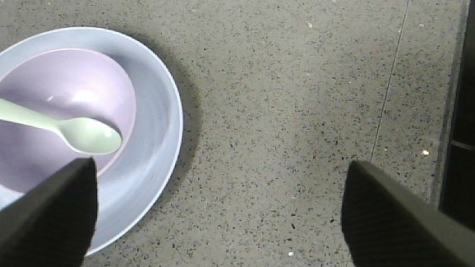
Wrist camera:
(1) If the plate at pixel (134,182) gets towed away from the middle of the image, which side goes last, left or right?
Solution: right
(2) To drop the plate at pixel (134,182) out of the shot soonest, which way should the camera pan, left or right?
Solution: right
